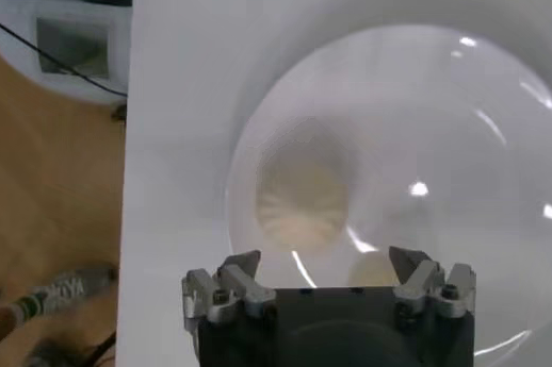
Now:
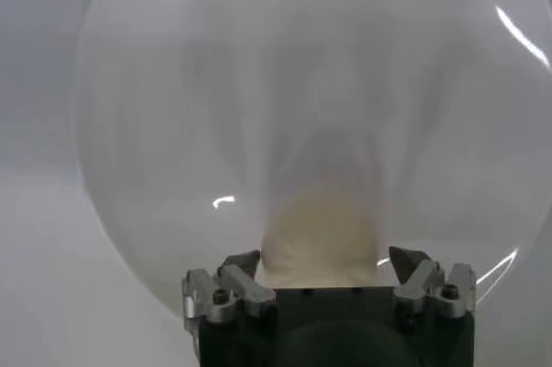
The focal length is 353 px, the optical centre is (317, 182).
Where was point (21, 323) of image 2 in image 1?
[180, 337]
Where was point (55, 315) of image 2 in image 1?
hidden
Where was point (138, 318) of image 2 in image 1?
hidden
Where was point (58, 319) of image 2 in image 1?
hidden
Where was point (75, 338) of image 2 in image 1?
hidden
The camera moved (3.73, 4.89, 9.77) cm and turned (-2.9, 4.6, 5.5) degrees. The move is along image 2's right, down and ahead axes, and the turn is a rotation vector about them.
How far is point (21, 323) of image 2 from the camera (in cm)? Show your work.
In image 1: (180, 337)
Lens distortion: small
With the camera's turn undone = (180, 337) rotated by (2.9, -4.6, -5.5) degrees = (165, 335)
Shift in x = 165 - 21 = 144 px
Pixels from centre = 165 - 317 = -152 px
Depth = (focal length × move right - pixels from centre × move ahead) / shift = (353 × 3.73 - (-152) × 9.77) / 144 = (1316.69 - (-1485.04)) / 144 = 2801.73 / 144 = 19.5 cm
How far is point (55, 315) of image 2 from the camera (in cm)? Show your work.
In image 1: hidden, so can't triangulate
Estimated depth ≈ 19.2 cm
